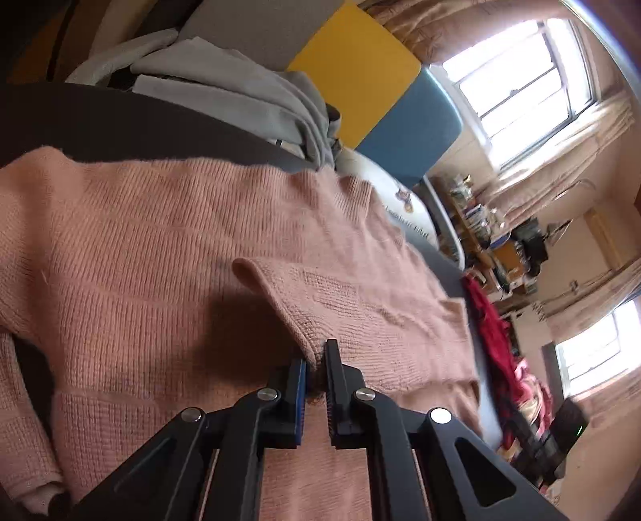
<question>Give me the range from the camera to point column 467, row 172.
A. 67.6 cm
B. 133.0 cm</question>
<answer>B</answer>
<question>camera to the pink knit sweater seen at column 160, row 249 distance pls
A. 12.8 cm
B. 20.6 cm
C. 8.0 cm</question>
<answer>A</answer>
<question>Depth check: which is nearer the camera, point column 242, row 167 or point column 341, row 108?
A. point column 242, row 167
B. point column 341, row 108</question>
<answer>A</answer>
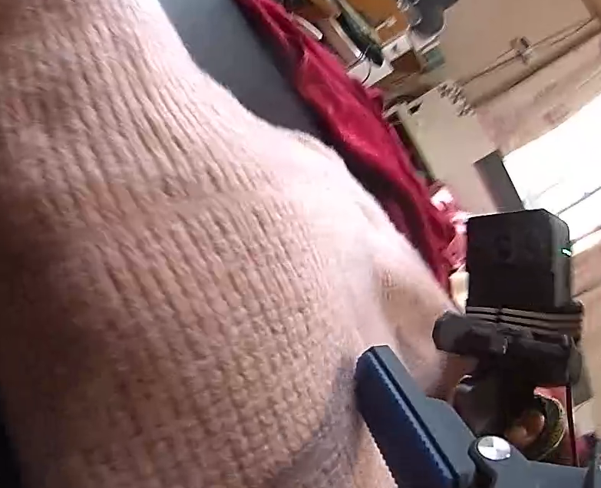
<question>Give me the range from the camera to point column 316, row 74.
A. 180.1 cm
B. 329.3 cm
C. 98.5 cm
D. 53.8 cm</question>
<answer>D</answer>
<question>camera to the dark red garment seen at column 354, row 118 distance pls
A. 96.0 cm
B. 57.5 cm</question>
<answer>B</answer>
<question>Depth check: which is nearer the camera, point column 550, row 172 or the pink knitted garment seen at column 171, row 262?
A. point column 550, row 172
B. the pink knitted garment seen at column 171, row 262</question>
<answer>B</answer>
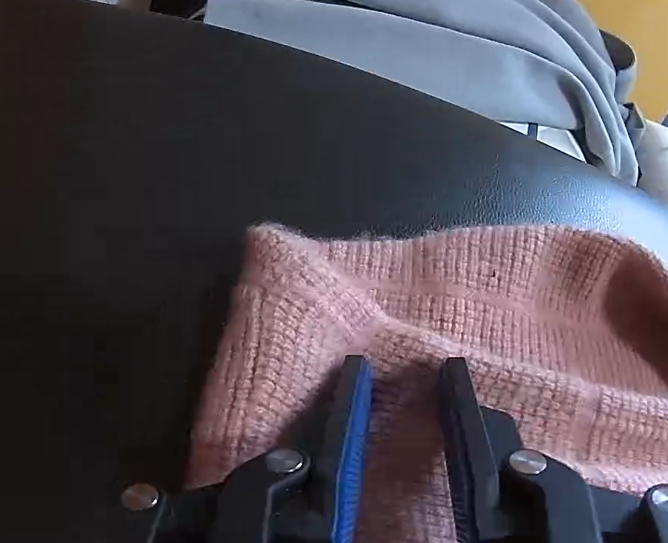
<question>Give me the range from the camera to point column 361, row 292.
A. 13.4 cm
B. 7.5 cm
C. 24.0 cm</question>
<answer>A</answer>
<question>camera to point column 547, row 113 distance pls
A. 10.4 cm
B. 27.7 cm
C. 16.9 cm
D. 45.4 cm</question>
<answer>D</answer>
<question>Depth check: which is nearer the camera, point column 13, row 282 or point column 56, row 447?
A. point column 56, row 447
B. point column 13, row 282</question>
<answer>A</answer>
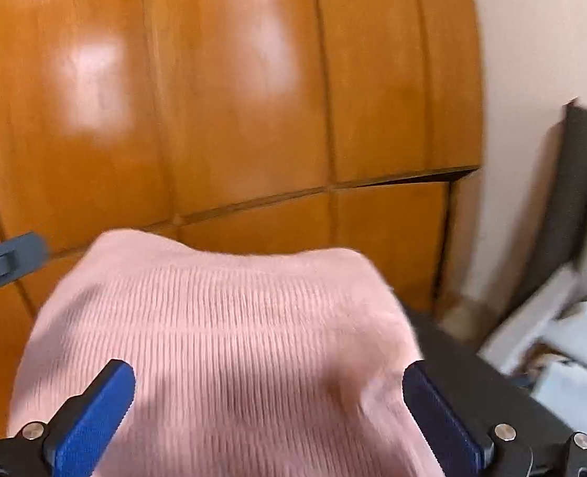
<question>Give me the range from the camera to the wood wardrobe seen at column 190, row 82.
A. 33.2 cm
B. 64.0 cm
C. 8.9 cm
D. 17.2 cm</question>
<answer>B</answer>
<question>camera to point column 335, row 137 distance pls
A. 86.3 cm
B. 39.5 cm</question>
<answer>A</answer>
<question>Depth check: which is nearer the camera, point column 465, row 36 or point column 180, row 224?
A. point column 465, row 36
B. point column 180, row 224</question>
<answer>B</answer>
